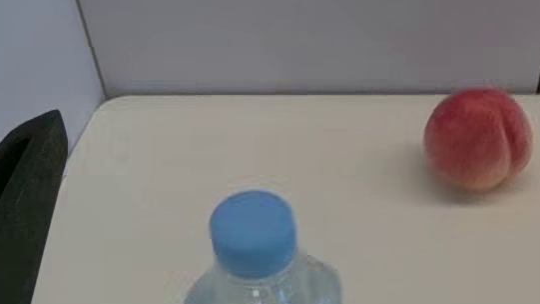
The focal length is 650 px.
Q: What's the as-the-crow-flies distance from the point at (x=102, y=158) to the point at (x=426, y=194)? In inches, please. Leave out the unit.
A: 10.9
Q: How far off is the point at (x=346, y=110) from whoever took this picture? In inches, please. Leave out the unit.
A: 22.9
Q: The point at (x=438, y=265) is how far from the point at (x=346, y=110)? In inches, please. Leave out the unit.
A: 7.5
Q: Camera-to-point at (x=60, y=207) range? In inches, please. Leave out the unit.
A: 20.5
